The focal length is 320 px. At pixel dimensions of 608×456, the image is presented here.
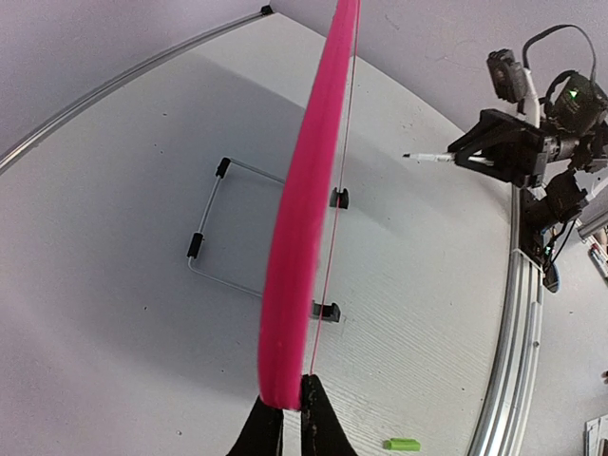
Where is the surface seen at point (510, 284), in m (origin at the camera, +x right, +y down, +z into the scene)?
(0.373, 0.108, 0.471)

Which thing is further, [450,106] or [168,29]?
[450,106]

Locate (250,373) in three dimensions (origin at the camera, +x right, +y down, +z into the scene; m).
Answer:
(-0.045, 0.151, 0.297)

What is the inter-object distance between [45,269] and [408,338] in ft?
1.41

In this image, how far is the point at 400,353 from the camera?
0.35m

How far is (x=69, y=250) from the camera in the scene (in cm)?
29.5

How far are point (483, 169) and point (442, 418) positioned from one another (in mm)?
302

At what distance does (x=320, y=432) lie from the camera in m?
0.06

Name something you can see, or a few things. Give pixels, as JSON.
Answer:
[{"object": "wire stand", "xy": [196, 245]}]

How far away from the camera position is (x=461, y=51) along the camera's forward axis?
1.898 feet

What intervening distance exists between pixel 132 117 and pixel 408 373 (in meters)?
0.50

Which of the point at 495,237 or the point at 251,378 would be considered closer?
the point at 251,378

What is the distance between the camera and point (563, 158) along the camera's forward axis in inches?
12.22

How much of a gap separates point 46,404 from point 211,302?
0.21 meters

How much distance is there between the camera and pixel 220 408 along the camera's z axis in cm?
27.1

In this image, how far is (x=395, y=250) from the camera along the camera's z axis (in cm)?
42.7

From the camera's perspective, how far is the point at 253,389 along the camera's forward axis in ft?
0.95

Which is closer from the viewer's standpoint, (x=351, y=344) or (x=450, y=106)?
(x=351, y=344)
